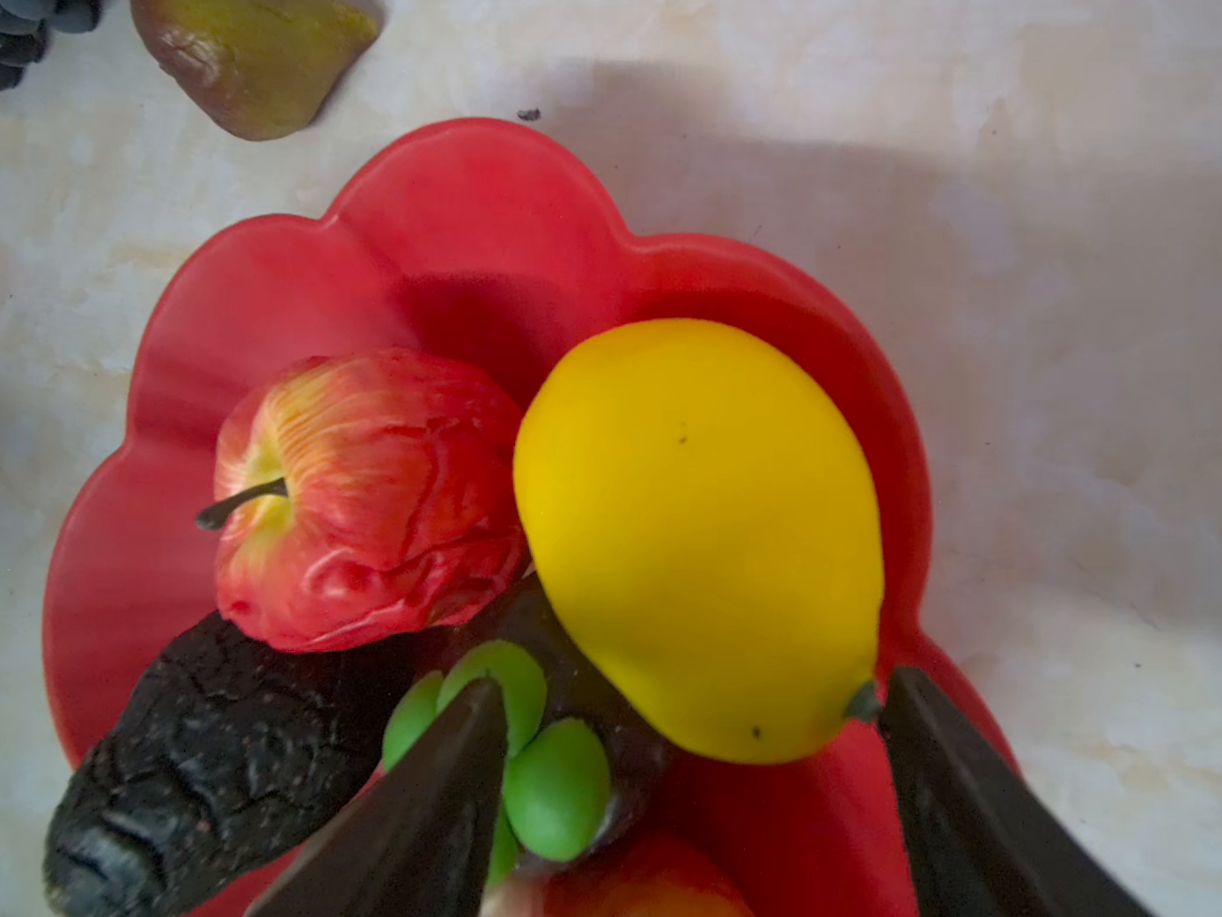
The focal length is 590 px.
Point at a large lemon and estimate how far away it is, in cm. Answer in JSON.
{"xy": [695, 486], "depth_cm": 8.9}
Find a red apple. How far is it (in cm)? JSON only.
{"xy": [361, 483], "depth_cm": 12.3}
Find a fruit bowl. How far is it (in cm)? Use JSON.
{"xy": [473, 255], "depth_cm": 15.7}
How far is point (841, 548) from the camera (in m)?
0.090
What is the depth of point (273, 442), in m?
0.129
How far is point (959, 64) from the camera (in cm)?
15.6
